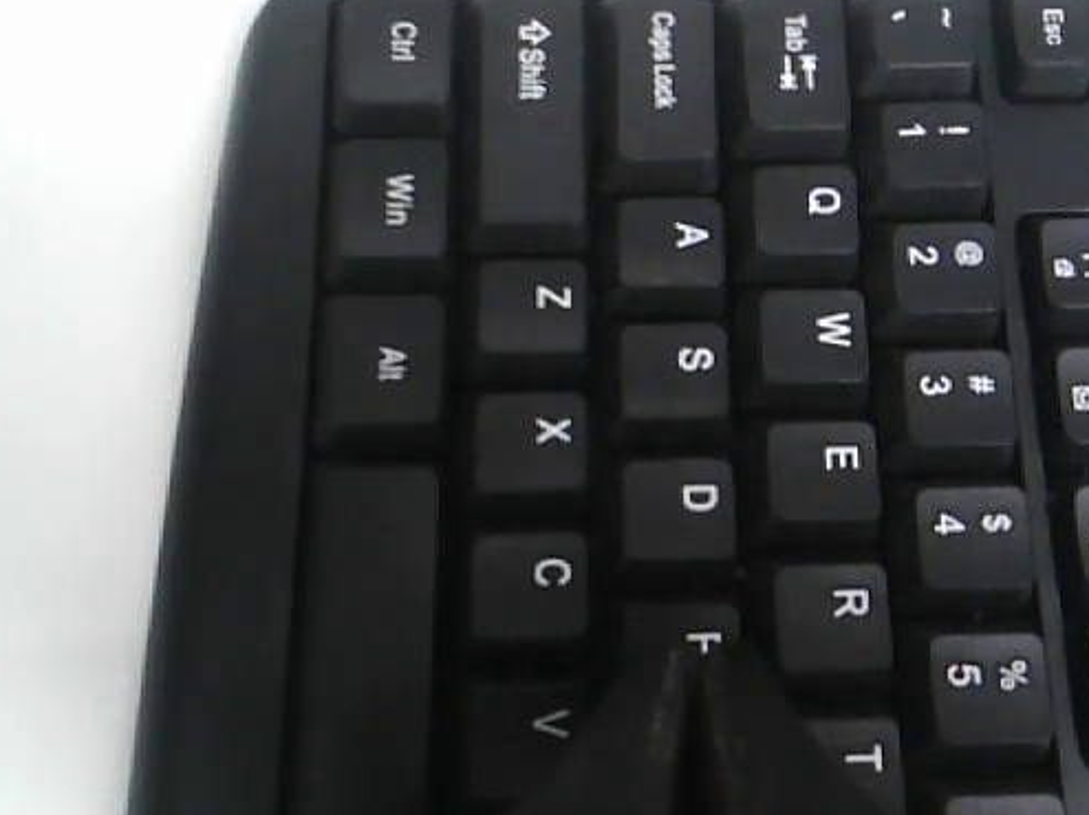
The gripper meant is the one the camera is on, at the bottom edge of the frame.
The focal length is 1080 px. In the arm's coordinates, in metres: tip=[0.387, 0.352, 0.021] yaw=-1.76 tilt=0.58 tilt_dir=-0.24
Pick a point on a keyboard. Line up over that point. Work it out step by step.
Keyboard: pixel (770, 320)
Spot straight below the gripper: (684, 773)
Offset right in the picture ≈ 0.011 m
Offset up in the picture ≈ 0.059 m
Picture right, in the arm's axes = (cos(yaw), sin(yaw)) = (cos(-1.76), sin(-1.76)) = (-0.188, -0.982)
Picture up, in the arm's axes = (-sin(yaw), cos(yaw)) = (0.982, -0.188)
Move = offset right · picture right + offset up · picture up = 0.011 · (-0.188, -0.982) + 0.059 · (0.982, -0.188) = (0.056, -0.022) m
Target = tip + move = (0.387, 0.352) + (0.056, -0.022) = (0.443, 0.330) m
Length of the move = √(0.056² + (-0.022)²) = 0.060 m
Lined up before the move (within 0.02 m)? 0.060 ≥ 0.02, so no
